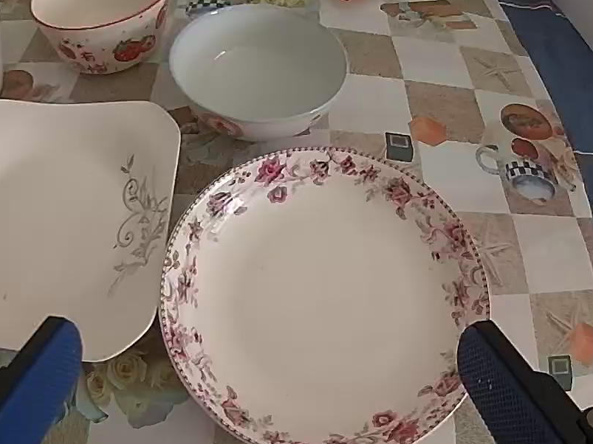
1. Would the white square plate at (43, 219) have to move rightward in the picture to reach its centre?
yes
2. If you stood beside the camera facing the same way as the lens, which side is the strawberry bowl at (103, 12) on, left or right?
left
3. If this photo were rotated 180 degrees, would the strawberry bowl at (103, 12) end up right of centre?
yes
